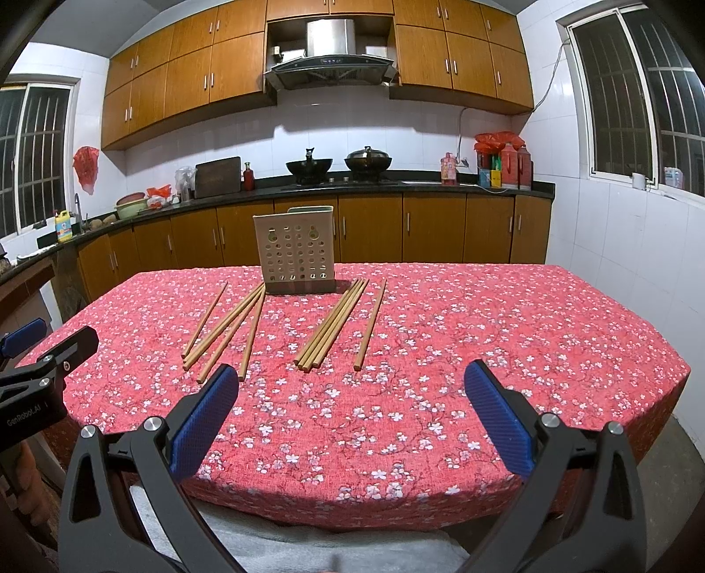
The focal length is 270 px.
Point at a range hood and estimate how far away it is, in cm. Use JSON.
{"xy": [331, 62], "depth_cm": 127.7}
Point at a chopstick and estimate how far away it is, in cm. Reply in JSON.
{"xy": [373, 317], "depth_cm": 38.5}
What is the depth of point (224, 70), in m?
1.27
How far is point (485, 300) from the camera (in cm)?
42.6
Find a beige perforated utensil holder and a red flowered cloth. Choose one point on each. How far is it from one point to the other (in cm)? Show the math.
Beige perforated utensil holder: pixel (294, 241), depth ≈ 43.4 cm
Red flowered cloth: pixel (387, 444), depth ≈ 19.3 cm
Gap across the image ≈ 23.6 cm
Depth gap = 43.4 - 19.3 = 24.1 cm
Distance = √(gap across the image² + depth gap²) = √(23.6² + 24.1²) = 33.7 cm
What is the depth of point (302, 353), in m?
0.31
